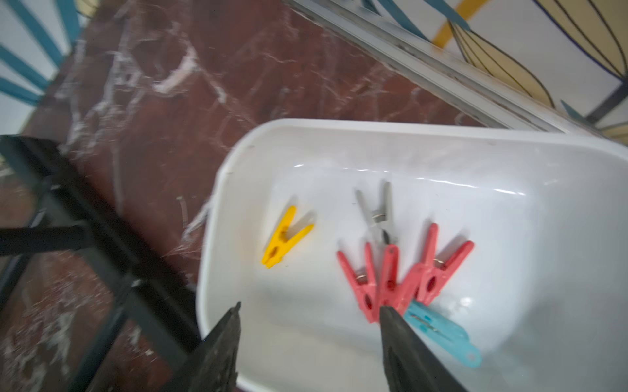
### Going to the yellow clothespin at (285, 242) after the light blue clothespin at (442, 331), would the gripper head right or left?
left

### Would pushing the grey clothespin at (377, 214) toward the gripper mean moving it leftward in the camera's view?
yes

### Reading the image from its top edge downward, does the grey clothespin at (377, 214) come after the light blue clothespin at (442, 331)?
no

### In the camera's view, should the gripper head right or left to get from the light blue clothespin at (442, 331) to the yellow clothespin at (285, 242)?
left

